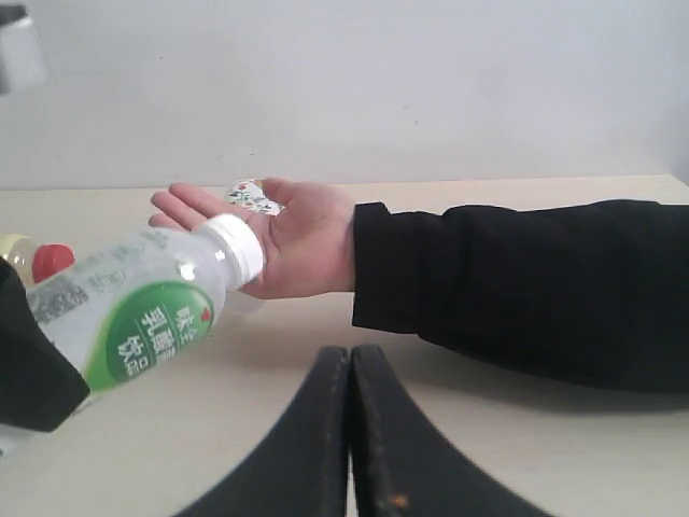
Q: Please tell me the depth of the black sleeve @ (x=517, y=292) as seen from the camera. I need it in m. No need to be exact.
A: Maybe 0.32 meters.
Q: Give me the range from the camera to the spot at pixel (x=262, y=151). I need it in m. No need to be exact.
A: Depth: 0.68 meters.
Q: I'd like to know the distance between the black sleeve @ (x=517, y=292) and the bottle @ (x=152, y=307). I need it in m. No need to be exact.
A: My estimate is 0.21 meters.
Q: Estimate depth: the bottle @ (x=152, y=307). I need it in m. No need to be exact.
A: 0.22 meters, roughly.
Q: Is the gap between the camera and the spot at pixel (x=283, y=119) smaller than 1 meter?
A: yes
